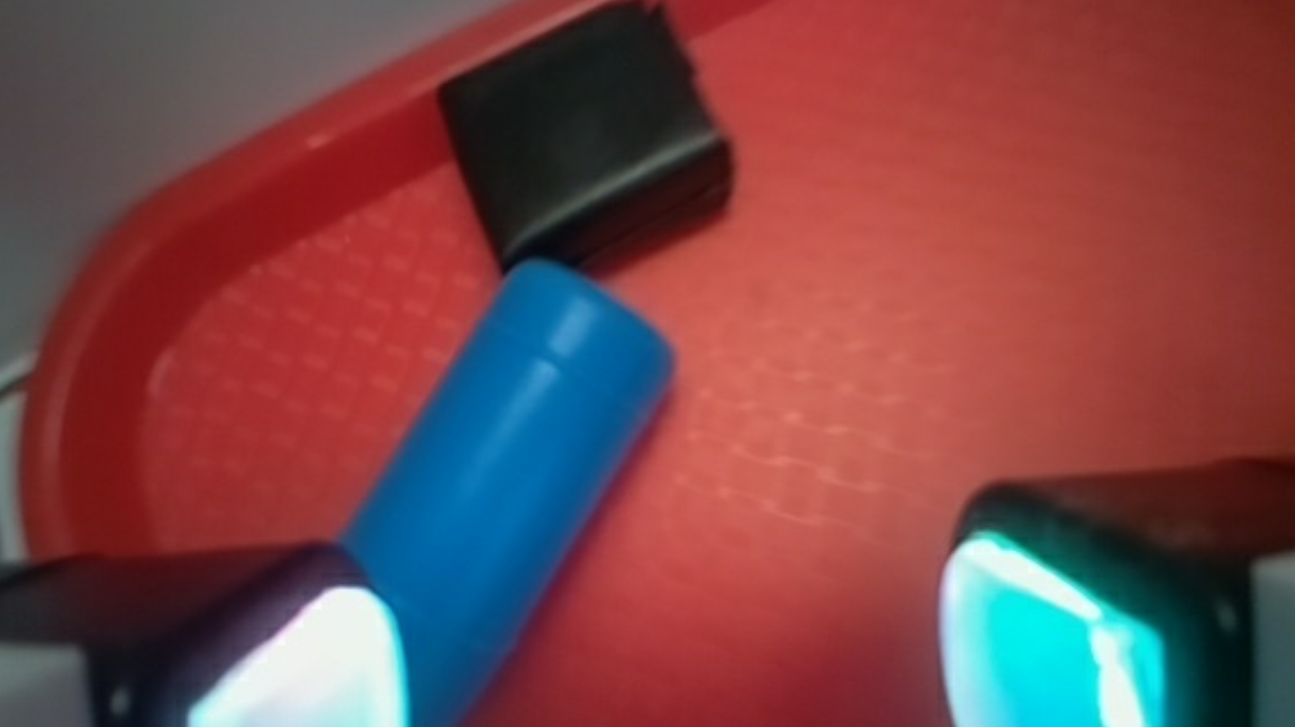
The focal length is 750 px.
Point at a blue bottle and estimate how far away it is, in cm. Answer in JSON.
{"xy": [490, 488], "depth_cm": 11.5}
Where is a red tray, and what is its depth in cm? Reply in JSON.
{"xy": [1090, 193], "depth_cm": 15.0}
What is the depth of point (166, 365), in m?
0.15
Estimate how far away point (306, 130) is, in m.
0.15
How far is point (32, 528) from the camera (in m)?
0.13
